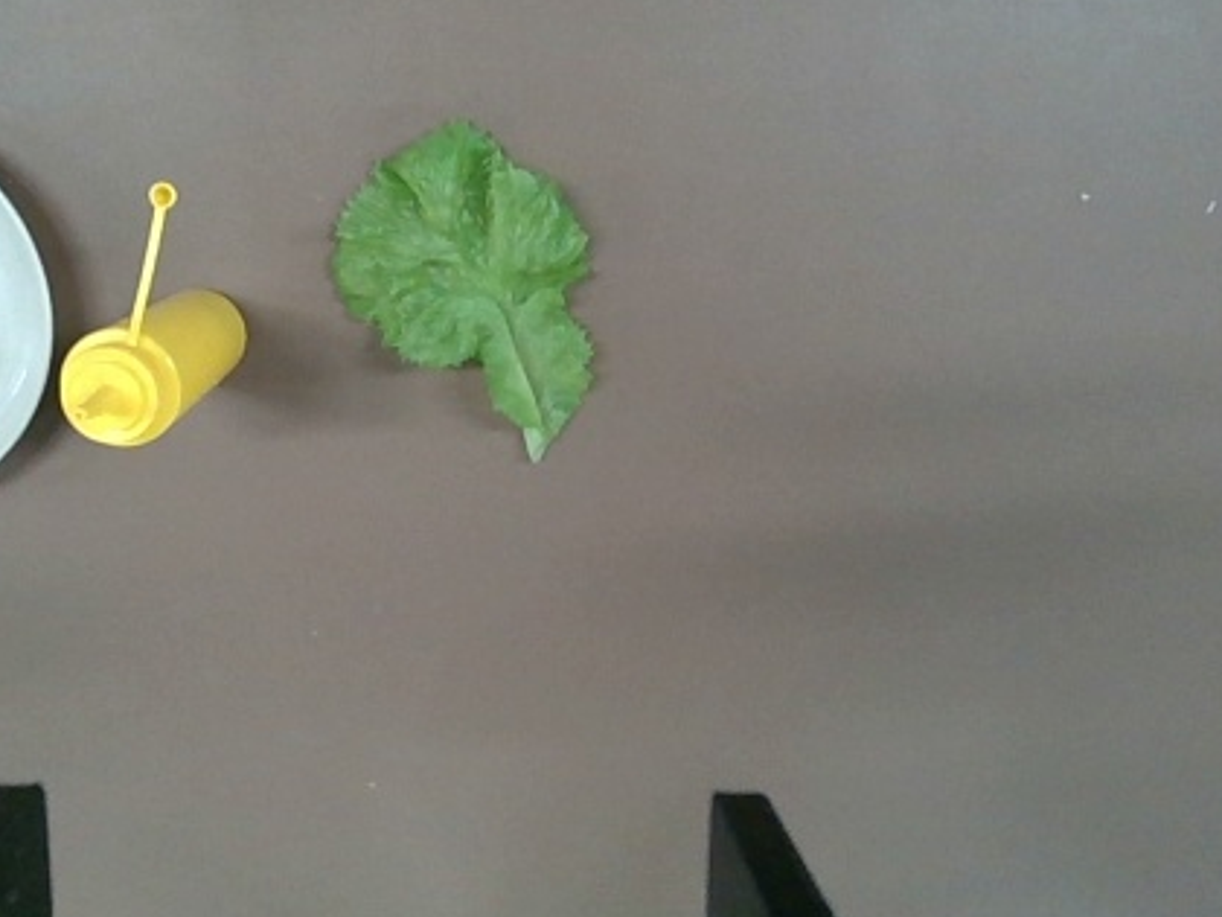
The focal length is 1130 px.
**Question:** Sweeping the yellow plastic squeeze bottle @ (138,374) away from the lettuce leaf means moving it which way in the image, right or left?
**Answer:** left

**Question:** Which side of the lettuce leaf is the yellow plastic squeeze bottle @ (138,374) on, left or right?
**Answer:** left

